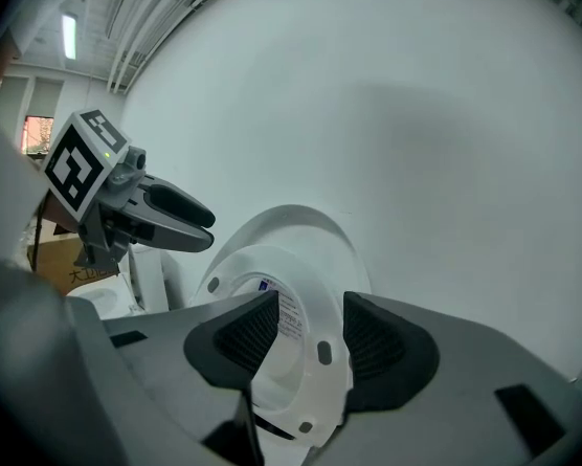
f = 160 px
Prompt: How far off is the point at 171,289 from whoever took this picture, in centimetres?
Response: Its depth is about 84.4 centimetres.

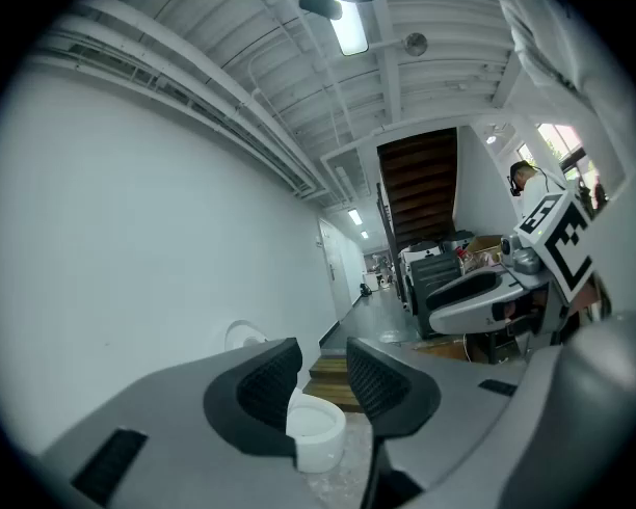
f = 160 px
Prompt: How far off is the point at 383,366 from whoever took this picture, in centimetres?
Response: Its depth is about 6.1 centimetres.

